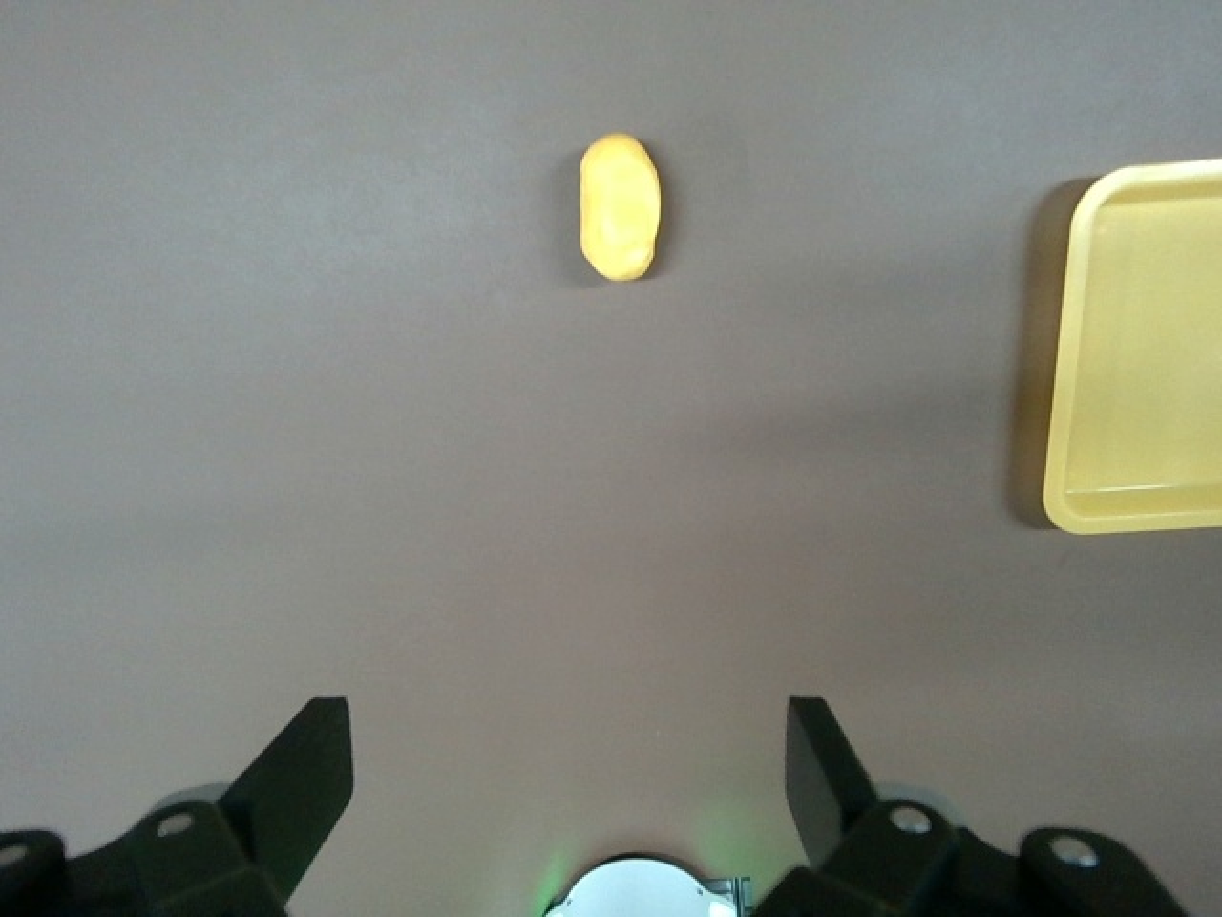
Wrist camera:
From where the picture was taken, the potato located at (x=619, y=203) is about 456 millimeters away.
For the potato located at (x=619, y=203), the width is 52 millimeters.
Judging from the image, the potato located at (x=619, y=203) is about 89 millimeters long.
